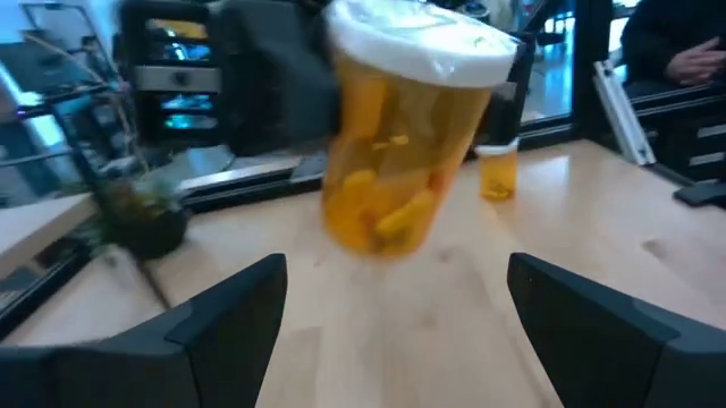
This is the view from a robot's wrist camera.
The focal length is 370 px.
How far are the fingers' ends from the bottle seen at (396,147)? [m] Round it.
0.04 m.

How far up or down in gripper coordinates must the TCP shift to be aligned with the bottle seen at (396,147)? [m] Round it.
Up: 0.04 m.

